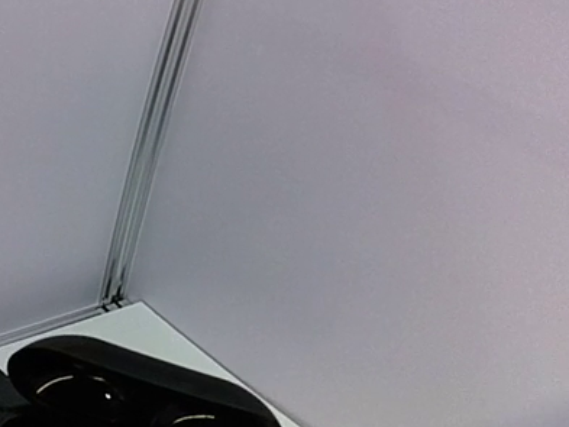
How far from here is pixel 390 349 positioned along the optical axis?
60.2cm

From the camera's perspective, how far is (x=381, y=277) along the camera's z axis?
0.598 m

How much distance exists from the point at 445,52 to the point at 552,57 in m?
0.123

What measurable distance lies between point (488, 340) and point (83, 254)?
61.4 cm

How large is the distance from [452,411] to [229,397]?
0.556 m

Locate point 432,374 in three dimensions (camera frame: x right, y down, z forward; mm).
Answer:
(187, 197, 576)

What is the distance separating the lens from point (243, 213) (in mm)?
690

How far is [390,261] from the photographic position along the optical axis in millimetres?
589

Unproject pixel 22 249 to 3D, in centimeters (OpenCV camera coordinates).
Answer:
(-37.7, 5.2, 64.2)

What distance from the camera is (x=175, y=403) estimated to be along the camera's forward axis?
3.84 inches

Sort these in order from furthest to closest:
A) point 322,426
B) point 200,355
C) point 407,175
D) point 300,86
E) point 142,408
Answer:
point 200,355 > point 322,426 > point 300,86 > point 407,175 > point 142,408

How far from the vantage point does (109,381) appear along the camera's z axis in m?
0.095

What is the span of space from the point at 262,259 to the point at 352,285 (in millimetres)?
136

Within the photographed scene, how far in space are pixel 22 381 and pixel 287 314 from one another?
0.593m

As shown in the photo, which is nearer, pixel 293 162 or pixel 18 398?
pixel 18 398

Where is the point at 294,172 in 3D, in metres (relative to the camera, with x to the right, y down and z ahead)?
(0.013, -0.052, 0.642)

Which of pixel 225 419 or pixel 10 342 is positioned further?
pixel 10 342

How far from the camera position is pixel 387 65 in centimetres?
55.9

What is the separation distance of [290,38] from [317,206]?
22.1cm

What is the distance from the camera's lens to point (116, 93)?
66.7 cm

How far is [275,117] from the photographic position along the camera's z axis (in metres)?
0.645

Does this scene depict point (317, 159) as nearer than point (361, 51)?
No

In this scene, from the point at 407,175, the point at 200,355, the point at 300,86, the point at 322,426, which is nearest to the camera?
the point at 407,175
